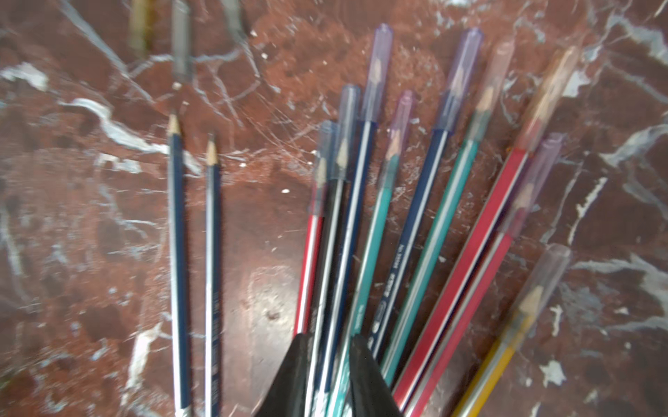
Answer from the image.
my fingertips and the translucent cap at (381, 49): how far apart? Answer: About 13 cm.
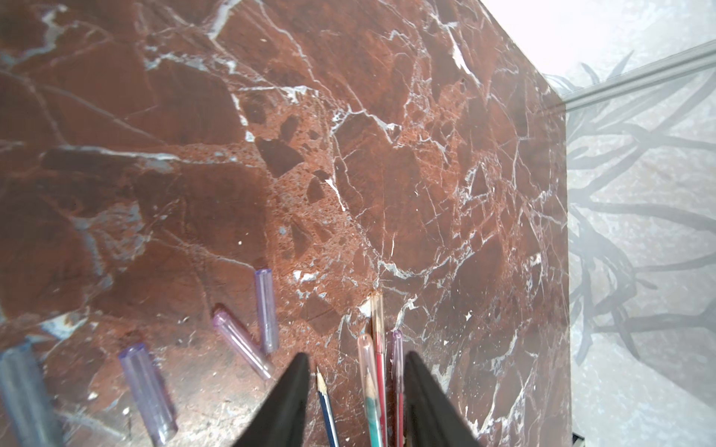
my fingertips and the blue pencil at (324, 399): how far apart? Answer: About 11 cm.
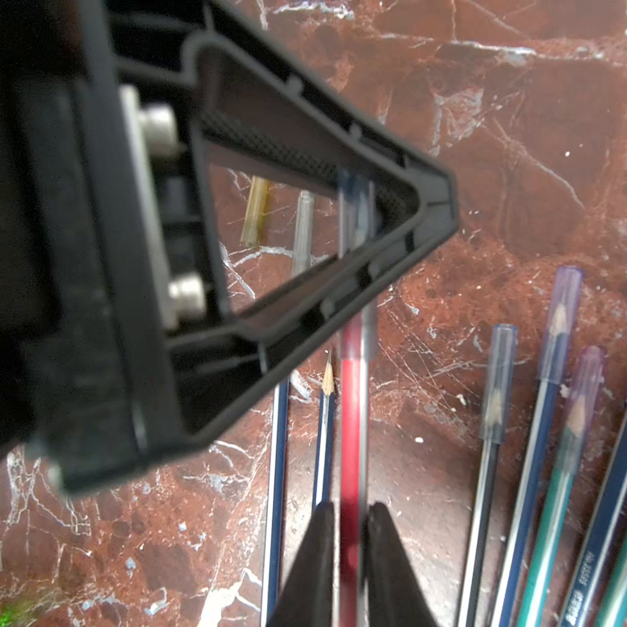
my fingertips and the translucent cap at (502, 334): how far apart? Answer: About 10 cm.
